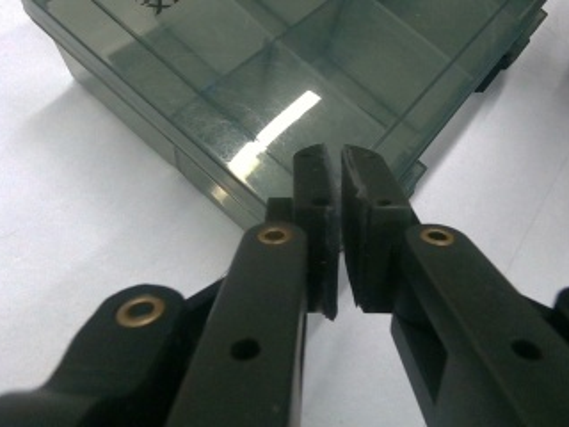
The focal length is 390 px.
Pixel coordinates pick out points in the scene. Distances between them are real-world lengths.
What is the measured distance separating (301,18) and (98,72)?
0.244 ft

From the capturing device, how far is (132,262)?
5.64 inches

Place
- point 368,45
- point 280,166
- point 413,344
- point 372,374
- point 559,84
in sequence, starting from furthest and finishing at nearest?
point 559,84 > point 368,45 > point 372,374 > point 280,166 > point 413,344

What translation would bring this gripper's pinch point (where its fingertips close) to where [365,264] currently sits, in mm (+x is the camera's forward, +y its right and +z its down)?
(-21, 7, 16)

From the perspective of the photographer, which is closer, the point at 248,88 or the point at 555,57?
the point at 248,88

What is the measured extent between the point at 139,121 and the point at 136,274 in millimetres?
56

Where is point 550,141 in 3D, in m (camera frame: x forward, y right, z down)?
(0.202, 0.146, -0.039)

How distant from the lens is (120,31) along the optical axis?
127 mm

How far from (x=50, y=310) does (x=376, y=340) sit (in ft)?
0.379

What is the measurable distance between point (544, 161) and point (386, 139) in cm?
12.5

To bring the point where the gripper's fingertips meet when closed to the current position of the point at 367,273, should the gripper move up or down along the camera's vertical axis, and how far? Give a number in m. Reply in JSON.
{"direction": "down", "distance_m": 0.018}

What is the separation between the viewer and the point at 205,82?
12.5 cm

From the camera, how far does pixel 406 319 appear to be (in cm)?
8.0

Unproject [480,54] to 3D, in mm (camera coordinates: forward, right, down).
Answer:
(149, 79, -64)

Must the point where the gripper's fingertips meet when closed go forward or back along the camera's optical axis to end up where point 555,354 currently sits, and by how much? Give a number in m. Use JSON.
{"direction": "back", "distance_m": 0.058}

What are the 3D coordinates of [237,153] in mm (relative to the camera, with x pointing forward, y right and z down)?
(118, -14, -18)

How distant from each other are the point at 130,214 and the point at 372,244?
0.102 meters

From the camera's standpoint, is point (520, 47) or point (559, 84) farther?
point (559, 84)

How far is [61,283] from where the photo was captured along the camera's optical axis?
0.448 ft

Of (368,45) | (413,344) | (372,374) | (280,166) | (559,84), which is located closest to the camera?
(413,344)

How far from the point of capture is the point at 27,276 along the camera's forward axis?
0.136 metres

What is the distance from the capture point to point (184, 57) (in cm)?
12.7

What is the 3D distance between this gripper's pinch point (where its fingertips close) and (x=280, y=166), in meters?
0.019

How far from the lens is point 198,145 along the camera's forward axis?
0.383 feet

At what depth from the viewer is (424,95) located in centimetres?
13.6

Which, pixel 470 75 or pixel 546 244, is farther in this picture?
pixel 546 244

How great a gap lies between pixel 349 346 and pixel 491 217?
9.4cm
